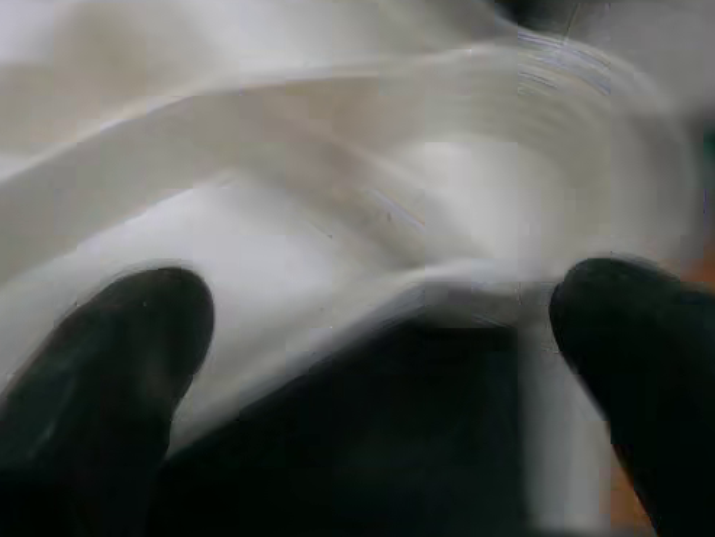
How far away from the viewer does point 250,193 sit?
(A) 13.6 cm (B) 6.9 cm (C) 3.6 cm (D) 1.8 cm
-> A
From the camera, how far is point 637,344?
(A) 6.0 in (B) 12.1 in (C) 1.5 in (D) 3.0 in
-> D
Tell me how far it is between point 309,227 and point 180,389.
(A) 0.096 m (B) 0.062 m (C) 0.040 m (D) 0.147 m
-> B
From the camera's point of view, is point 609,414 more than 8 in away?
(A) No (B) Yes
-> A
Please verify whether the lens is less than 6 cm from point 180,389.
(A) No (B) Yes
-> A
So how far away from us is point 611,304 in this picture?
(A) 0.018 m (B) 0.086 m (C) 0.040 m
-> B
